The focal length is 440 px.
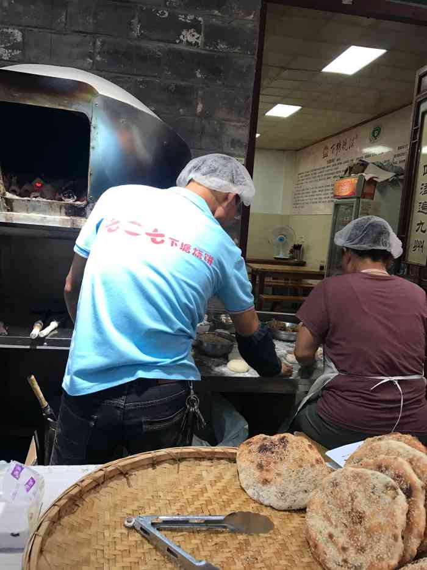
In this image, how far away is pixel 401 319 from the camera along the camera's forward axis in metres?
1.97

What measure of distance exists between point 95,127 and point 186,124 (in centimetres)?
93

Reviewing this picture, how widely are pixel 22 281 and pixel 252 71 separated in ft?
6.85

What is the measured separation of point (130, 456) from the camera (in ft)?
3.30

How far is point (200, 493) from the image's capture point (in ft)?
3.12

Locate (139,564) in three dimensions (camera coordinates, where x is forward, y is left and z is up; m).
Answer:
(0.76, 0.13, -0.48)

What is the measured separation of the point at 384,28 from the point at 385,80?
164 centimetres

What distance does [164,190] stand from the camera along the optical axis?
1616 millimetres

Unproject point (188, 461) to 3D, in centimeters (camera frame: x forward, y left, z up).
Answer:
(106, 6, -42)

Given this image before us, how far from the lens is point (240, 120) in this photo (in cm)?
301

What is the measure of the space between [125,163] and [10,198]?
1.97ft

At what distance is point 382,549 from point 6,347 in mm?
1910

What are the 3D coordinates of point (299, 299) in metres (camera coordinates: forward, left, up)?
(7.70, -1.49, -0.25)

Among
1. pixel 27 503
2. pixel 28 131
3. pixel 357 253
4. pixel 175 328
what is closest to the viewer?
pixel 27 503

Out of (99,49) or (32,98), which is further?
(99,49)

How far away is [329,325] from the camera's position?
208cm

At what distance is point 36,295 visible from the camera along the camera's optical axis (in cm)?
304

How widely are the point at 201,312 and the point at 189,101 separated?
1.88 metres

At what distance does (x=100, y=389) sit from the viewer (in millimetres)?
1421

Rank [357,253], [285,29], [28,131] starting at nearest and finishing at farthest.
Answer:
1. [357,253]
2. [28,131]
3. [285,29]

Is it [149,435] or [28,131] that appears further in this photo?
[28,131]

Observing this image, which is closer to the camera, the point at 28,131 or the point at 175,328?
the point at 175,328

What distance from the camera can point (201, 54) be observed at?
114 inches
